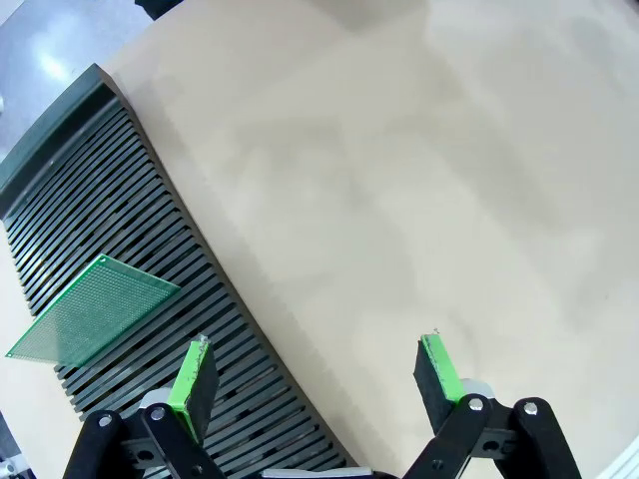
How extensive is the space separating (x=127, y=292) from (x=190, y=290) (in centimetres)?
4.5

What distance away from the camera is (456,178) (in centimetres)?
24.8

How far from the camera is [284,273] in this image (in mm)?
252

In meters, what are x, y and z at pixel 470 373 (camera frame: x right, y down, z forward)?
(0.107, 0.091, 0.229)

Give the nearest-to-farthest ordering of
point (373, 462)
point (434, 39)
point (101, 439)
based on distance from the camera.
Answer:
point (101, 439) < point (373, 462) < point (434, 39)

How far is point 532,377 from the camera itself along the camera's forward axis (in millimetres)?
223

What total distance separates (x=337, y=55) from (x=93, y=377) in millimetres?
329

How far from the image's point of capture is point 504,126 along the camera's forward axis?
0.816 ft

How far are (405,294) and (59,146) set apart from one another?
317 mm

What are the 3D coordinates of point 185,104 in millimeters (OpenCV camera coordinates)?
(-114, -120, 279)

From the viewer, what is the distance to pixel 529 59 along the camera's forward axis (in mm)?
253

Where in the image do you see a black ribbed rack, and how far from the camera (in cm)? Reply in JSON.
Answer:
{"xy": [121, 200], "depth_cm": 24.9}

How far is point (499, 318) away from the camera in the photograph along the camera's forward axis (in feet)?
0.76

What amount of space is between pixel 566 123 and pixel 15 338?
1.816ft

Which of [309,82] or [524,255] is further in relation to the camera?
[309,82]

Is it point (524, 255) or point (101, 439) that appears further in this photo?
point (524, 255)

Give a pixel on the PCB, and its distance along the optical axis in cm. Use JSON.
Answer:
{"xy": [93, 310], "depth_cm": 19.5}

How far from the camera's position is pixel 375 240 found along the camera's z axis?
248 millimetres

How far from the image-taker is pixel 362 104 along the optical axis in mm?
262
